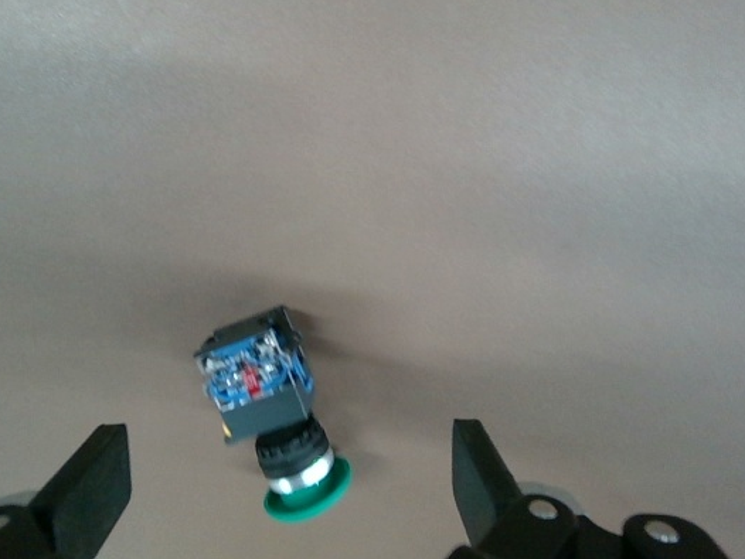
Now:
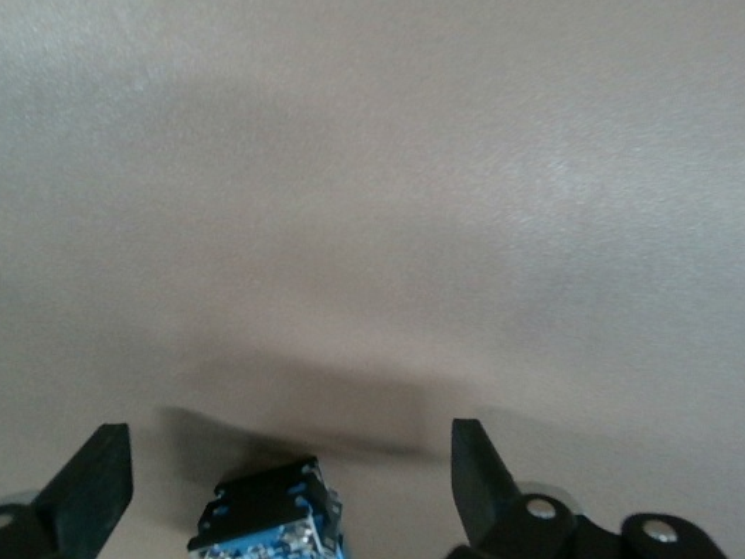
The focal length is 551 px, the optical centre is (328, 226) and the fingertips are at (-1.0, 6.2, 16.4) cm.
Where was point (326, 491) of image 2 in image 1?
[289, 326]
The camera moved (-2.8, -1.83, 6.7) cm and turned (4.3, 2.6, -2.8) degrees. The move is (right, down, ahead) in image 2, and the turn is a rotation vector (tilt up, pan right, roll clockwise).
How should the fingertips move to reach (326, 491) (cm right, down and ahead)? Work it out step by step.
Same point in image 1: (289, 326)
Lens distortion: small
With the camera's turn undone = (289, 326) rotated by (-4.3, -2.6, 2.8) degrees = (257, 367)
Disparity in y = 367 - 491 = -124 px
Pixels from centre = 367 - 226 = 141 px
Depth = (focal length * move down - pixels from centre * move ahead) / disparity = (551 * (-1.83) - 141 * 6.7) / (-124) = (-1008.33 - 944.7) / (-124) = -1953.03 / (-124) = 15.8 cm
Right of the camera = (x - centre x) * depth / focal length = (326 - 328) * 15.8 / 551 = -0.1 cm
Down from the camera = (y - centre y) * depth / focal length = (491 - 226) * 15.8 / 551 = 7.6 cm
From the fingertips = (right, down, depth) - fingertips = (-0.1, 7.6, 15.8) - (-1.0, 6.2, 16.4) = (0.9, 1.4, -0.6) cm
Would closing now pinch that exact spot? maybe
